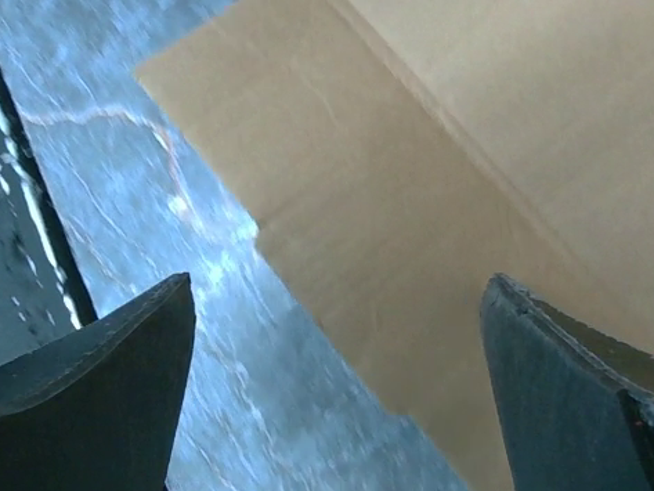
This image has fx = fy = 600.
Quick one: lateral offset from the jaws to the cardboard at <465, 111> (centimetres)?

right 3.9

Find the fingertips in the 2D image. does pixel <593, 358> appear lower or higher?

lower

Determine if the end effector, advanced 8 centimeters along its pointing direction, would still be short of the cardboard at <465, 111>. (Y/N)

N

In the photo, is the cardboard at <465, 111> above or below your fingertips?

above

